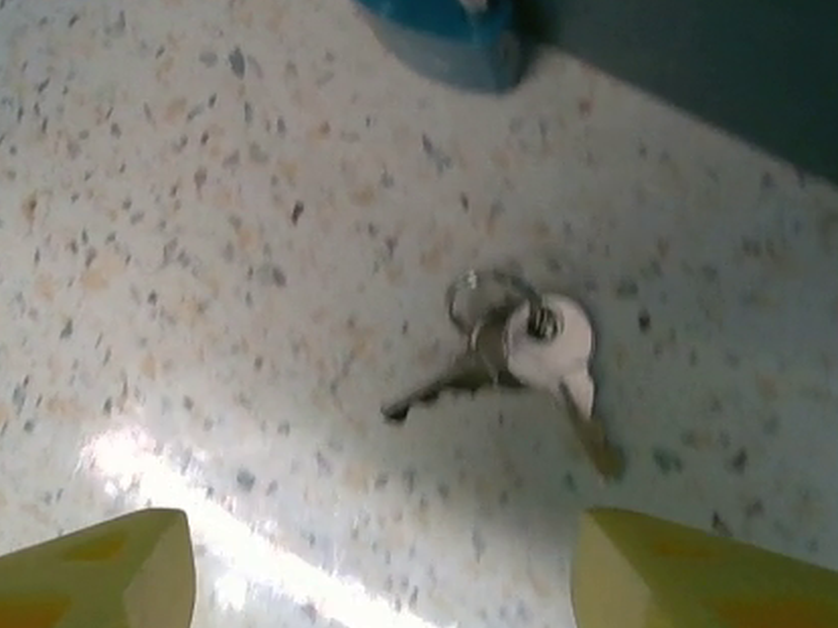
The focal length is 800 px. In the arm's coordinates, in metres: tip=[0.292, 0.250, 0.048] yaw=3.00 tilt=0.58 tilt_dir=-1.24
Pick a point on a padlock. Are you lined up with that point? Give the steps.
Padlock: at (432, 1)
Going straight down, the gripper lands at: (447, 476)
Error right in the picture ≈ 0.006 m
Error up in the picture ≈ 0.067 m
Picture right, in the arm's axes = (cos(yaw), sin(yaw)) = (cos(3.00), sin(3.00)) = (-0.990, 0.141)
Picture up, in the arm's axes = (-sin(yaw), cos(yaw)) = (-0.141, -0.990)
Move = error right × picture right + error up × picture up = 0.006 × (-0.990, 0.141) + 0.067 × (-0.141, -0.990) = (-0.015, -0.065) m
New position = tip + move = (0.292, 0.250) + (-0.015, -0.065) = (0.277, 0.185) m
Length of the move = √((-0.015)² + (-0.065)²) = 0.067 m
Lined up (within 0.02 m)? 0.067 ≥ 0.02, so no
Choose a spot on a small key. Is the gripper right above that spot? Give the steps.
Small key: at (476, 371)
Going straight down, the gripper lands at: (447, 476)
Error right in the picture ≈ 0.006 m
Error up in the picture ≈ 0.017 m
Picture right, in the arm's axes = (cos(yaw), sin(yaw)) = (cos(3.00), sin(3.00)) = (-0.990, 0.141)
Picture up, in the arm's axes = (-sin(yaw), cos(yaw)) = (-0.141, -0.990)
Move = error right × picture right + error up × picture up = 0.006 × (-0.990, 0.141) + 0.017 × (-0.141, -0.990) = (-0.008, -0.016) m
New position = tip + move = (0.292, 0.250) + (-0.008, -0.016) = (0.284, 0.234) m
Length of the move = √((-0.008)² + (-0.016)²) = 0.018 m
Lined up (within 0.02 m)? 0.018 < 0.02, so yes
